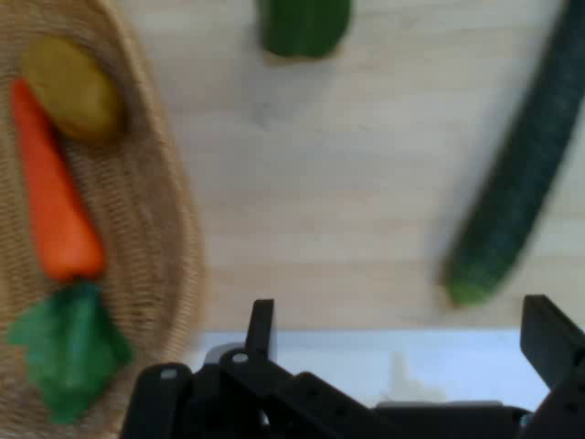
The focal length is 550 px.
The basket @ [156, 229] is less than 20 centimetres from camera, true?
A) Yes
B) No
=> B
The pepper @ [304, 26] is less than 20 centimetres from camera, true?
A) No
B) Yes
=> A
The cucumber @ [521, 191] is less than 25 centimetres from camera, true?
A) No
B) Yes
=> A
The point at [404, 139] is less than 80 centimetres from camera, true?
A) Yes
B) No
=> A
